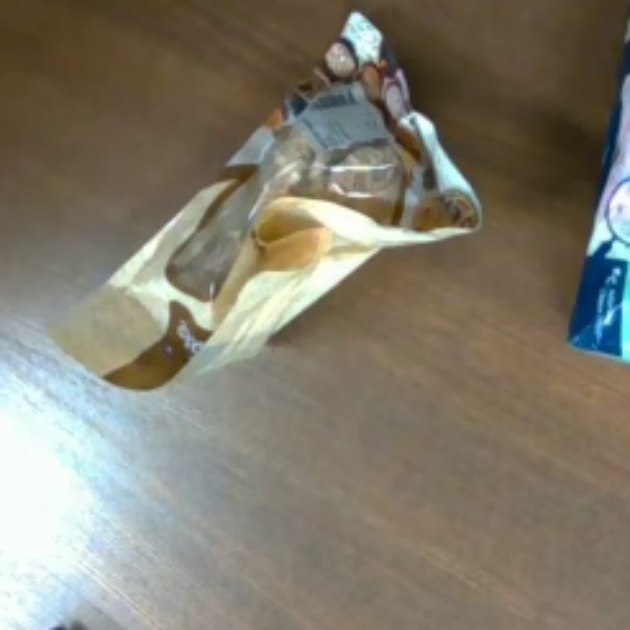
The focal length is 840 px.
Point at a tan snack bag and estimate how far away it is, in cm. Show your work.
Pixel: (341, 188)
Edge pixels: (163, 383), (420, 115)
Size in the image = √((420 − 163)² + (383 − 115)²) = 371 px
True size ≈ 17.3 cm
Depth = focal length × true size / size in the image = 840 × 17.3 / 371 = 39.2 cm
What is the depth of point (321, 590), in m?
0.41
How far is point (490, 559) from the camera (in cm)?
38.1
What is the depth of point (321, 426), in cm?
41.4
